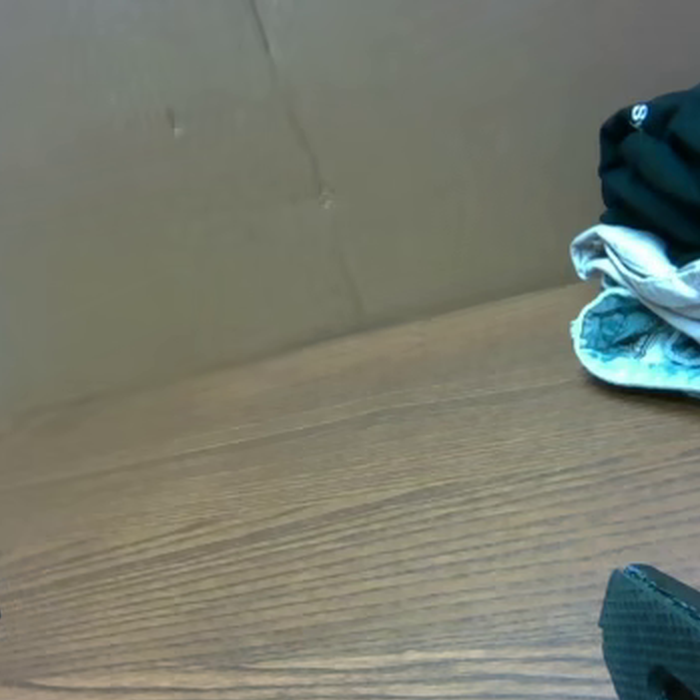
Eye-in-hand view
Operator: How much does the wrist need to advance for the fingertips to be even with the blue garment located at (634, 352)?
A: 30.9 centimeters
B: 14.8 centimeters
Robot: A
Operator: Would the gripper have to move left or right to meet the blue garment located at (634, 352)?
A: right
B: left
Robot: A
